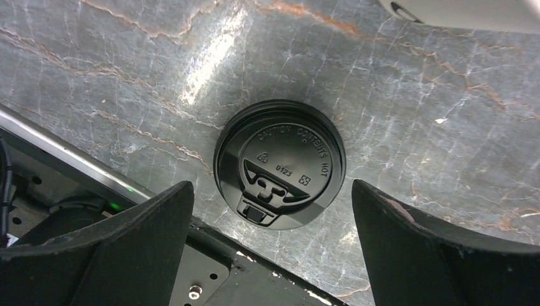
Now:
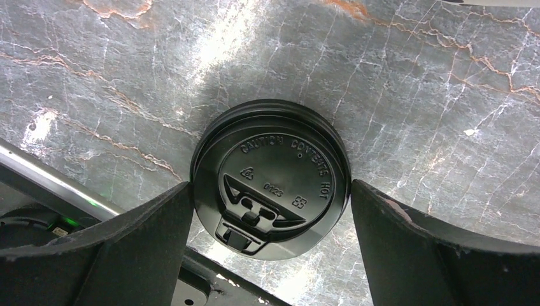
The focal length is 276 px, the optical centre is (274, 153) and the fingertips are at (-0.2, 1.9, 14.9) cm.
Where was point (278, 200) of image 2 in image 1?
[287, 179]
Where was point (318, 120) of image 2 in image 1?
[320, 114]
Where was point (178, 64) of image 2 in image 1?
[210, 72]
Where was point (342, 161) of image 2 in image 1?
[338, 145]
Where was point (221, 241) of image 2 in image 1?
[242, 216]
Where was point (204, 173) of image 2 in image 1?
[228, 159]
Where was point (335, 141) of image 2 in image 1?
[334, 131]
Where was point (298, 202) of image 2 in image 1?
[304, 180]
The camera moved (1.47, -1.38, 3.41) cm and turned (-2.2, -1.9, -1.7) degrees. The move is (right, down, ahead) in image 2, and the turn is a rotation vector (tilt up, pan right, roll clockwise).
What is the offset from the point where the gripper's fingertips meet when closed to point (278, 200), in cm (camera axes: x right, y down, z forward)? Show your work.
Same point in image 1: (287, 179)
Lens distortion: small
Corrected for the turn = (287, 179) rotated by (2.2, 1.9, 1.7) degrees = (296, 169)
Parallax in y = 169 - 200 = -31 px
Pixels from centre = 169 - 153 = 16 px
Depth = (focal length * move down - pixels from centre * move ahead) / parallax = (276 * (-1.38) - 16 * 3.41) / (-31) = (-380.88 - 54.56) / (-31) = -435.44 / (-31) = 14.0 cm
Right of the camera = (x - centre x) * depth / focal length = (278 - 274) * 14.0 / 276 = 0.2 cm
Down from the camera = (y - centre y) * depth / focal length = (200 - 153) * 14.0 / 276 = 2.4 cm
From the fingertips = (right, down, depth) - fingertips = (0.2, 2.4, 14.0) - (-0.2, 1.9, 14.9) = (0.4, 0.5, -0.9) cm
Between the fingers? yes
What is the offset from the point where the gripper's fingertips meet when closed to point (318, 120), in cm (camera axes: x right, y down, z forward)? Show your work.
Same point in image 1: (320, 114)
Lens distortion: small, but the shift is too small to rely on once the turn is undone
Depth: about 13.5 cm
Right of the camera = (x - centre x) * depth / focal length = (318 - 274) * 13.5 / 276 = 2.2 cm
Down from the camera = (y - centre y) * depth / focal length = (120 - 153) * 13.5 / 276 = -1.6 cm
From the fingertips = (right, down, depth) - fingertips = (2.2, -1.6, 13.5) - (-0.2, 1.9, 14.9) = (2.4, -3.5, -1.4) cm
Between the fingers? no
